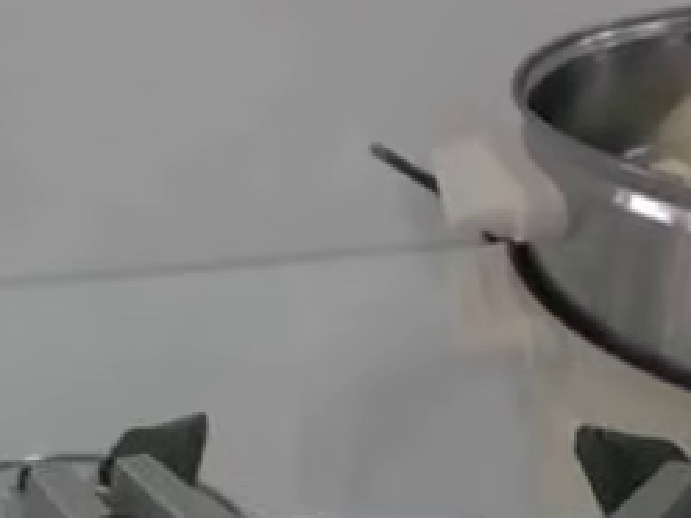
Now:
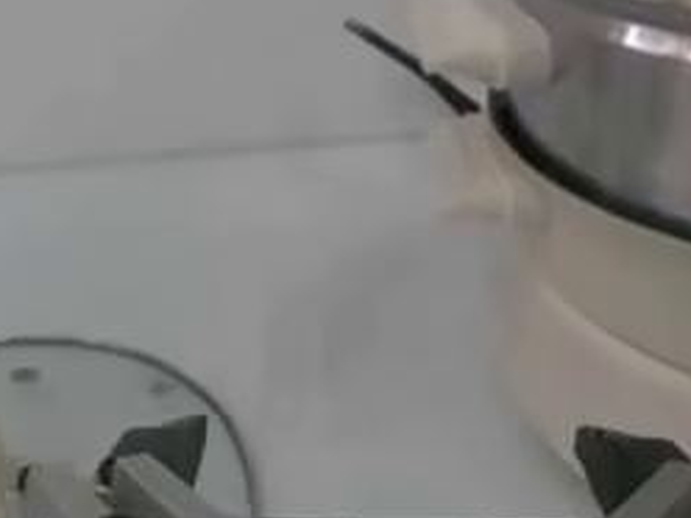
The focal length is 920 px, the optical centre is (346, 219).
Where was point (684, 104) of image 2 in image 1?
[686, 268]
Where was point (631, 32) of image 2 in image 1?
[635, 199]
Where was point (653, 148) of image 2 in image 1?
[660, 305]
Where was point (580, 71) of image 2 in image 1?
[592, 230]
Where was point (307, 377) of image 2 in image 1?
[338, 495]
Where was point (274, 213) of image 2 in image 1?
[302, 324]
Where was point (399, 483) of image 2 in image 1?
out of view
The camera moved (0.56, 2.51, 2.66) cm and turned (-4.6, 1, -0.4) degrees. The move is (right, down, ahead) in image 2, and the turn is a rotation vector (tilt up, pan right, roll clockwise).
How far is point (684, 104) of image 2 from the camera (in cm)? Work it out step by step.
In image 1: (686, 268)
Lens distortion: small
Without the rotation = (686, 268) rotated by (4.6, -1, 0.4) degrees = (667, 196)
Shift in y = 196 − 104 = 92 px
Pixels from centre = 196 − 219 = -23 px
Depth = (focal length × move down − pixels from centre × move ahead) / shift = (920 × 2.51 − (-23) × 2.66) / 92 = (2309.2 − (-61.18)) / 92 = 2370.38 / 92 = 25.8 cm
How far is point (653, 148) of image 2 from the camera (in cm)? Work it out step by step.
In image 1: (660, 305)
Lens distortion: small
Without the rotation = (660, 305) rotated by (4.6, -1, 0.4) degrees = (641, 233)
Shift in y = 233 − 148 = 85 px
Pixels from centre = 233 − 219 = 14 px
Depth = (focal length × move down − pixels from centre × move ahead) / shift = (920 × 2.51 − 14 × 2.66) / 85 = (2309.2 − 37.24) / 85 = 2271.96 / 85 = 26.7 cm
